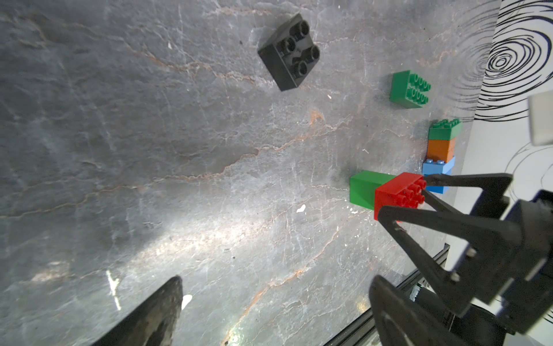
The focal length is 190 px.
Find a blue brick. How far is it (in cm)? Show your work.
Location: (433, 167)
Endpoints: (422, 168), (454, 164)
Span in the image = √((454 − 422)² + (168 − 164)²) = 32 px
Physical span ≈ 5.9 cm
Depth = focal length × physical span ÷ span in the image = 190 × 5.9 ÷ 32 = 35.0 cm
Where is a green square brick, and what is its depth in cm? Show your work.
Location: (444, 130)
Endpoints: (429, 129), (461, 129)
Span in the image = 461 − 429 = 32 px
Physical span ≈ 5.7 cm
Depth = focal length × physical span ÷ span in the image = 190 × 5.7 ÷ 32 = 33.8 cm
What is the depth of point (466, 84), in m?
0.442
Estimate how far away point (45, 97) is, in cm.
8.3
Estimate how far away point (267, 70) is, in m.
0.143
